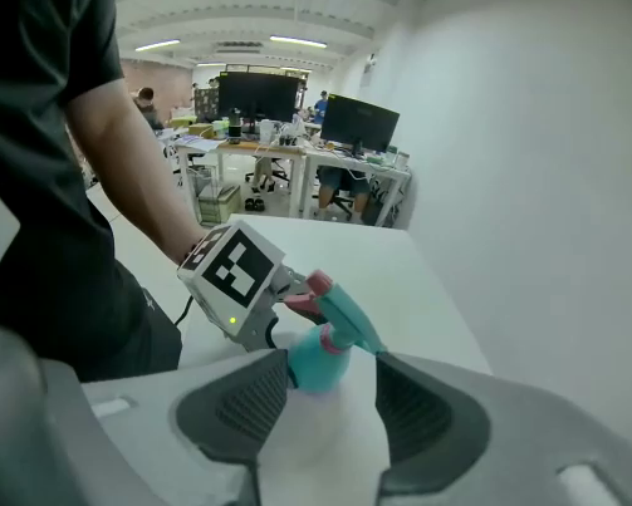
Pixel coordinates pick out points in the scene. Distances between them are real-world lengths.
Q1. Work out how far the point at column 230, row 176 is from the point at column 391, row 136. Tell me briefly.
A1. About 79.3 in, straight-line.

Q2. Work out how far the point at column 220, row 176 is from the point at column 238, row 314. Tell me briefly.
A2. About 94.5 in, straight-line.

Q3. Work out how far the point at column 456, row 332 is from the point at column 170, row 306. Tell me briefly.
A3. About 57.2 in, straight-line.

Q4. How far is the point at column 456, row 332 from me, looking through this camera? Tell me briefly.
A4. 13.9 in.

